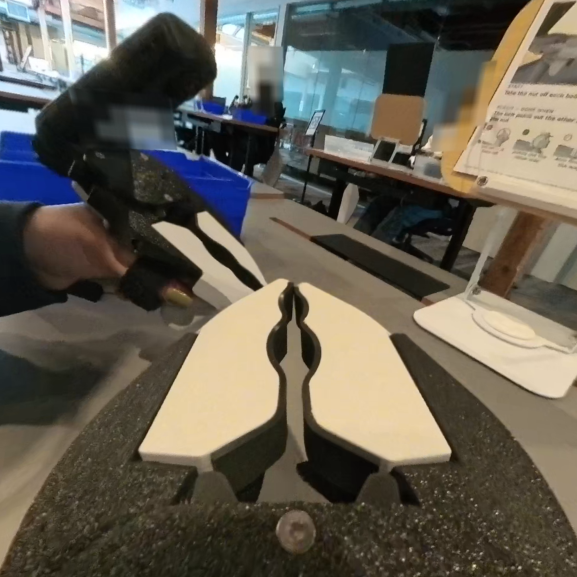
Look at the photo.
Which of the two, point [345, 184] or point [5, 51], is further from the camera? Point [5, 51].
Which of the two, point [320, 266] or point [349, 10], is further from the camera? Point [349, 10].
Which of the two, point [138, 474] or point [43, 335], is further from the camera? Point [43, 335].
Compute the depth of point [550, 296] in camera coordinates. Approximately 272 centimeters.
